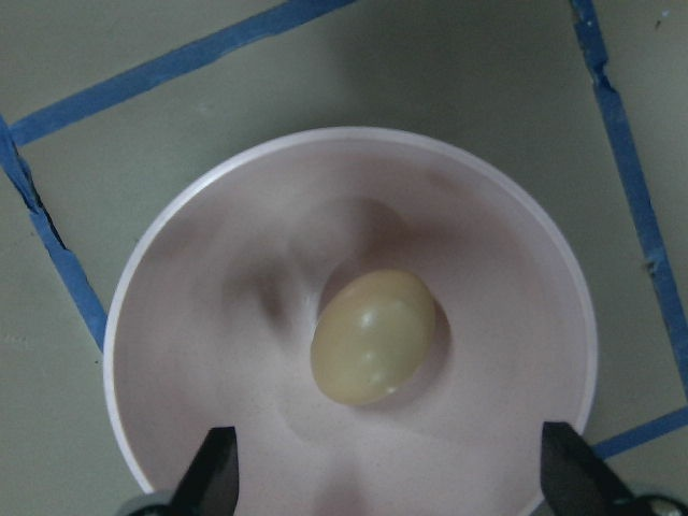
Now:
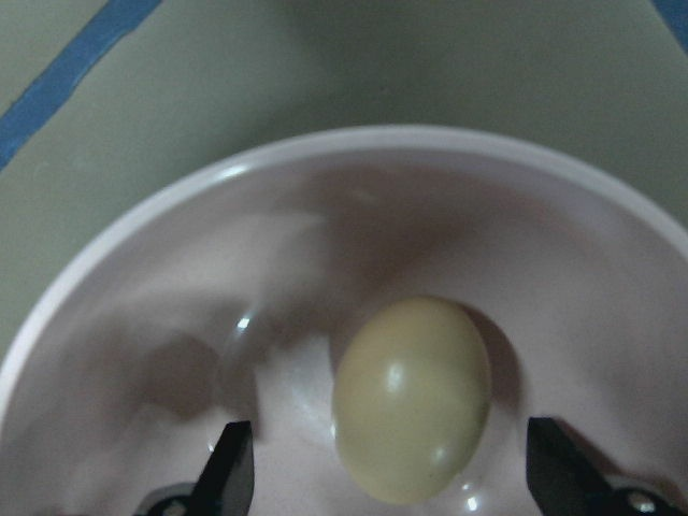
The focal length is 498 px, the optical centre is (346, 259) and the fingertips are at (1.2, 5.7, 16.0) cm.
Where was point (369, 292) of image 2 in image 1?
[371, 262]
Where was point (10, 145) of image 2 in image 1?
[158, 77]
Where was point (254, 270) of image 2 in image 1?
[305, 212]
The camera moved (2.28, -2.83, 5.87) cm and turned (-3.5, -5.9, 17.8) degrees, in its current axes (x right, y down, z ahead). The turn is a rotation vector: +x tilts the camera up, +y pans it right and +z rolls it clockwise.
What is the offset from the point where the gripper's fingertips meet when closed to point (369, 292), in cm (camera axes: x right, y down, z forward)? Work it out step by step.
In image 1: (371, 262)
Lens distortion: small
With the camera's turn undone = (371, 262) rotated by (3.5, 5.9, -17.8) degrees = (417, 216)
Parallax in y = 216 - 292 = -76 px
Pixels from centre = 216 - 259 = -43 px
Depth = (focal length · move down - pixels from centre · move ahead) / parallax = (498 · (-2.83) - (-43) · 5.87) / (-76) = (-1409.34 - (-252.41)) / (-76) = -1156.93 / (-76) = 15.2 cm
Right of the camera = (x - centre x) · depth / focal length = (369 - 346) · 15.2 / 498 = 0.7 cm
Down from the camera = (y - centre y) · depth / focal length = (292 - 259) · 15.2 / 498 = 1.0 cm
From the fingertips = (right, down, depth) - fingertips = (0.7, 1.0, 15.2) - (1.2, 5.7, 16.0) = (-0.5, -4.7, -0.8) cm
Is that point where the fingertips would close? no
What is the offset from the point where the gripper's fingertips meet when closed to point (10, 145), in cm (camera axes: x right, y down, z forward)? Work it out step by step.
In image 1: (158, 77)
Lens distortion: small
With the camera's turn undone = (158, 77) rotated by (3.5, 5.9, -17.8) degrees = (161, 108)
Parallax in x = 161 - 10 = 151 px
Pixels from centre = 161 - 346 = -185 px
Depth = (focal length · move right - pixels from centre · move ahead) / parallax = (498 · 2.28 - (-185) · 5.87) / 151 = (1135.44 - (-1085.95)) / 151 = 2221.39 / 151 = 14.7 cm
Right of the camera = (x - centre x) · depth / focal length = (10 - 346) · 14.7 / 498 = -9.9 cm
Down from the camera = (y - centre y) · depth / focal length = (145 - 259) · 14.7 / 498 = -3.4 cm
From the fingertips = (right, down, depth) - fingertips = (-9.9, -3.4, 14.7) - (1.2, 5.7, 16.0) = (-11.1, -9.1, -1.3) cm
Is that point where the fingertips would close? no
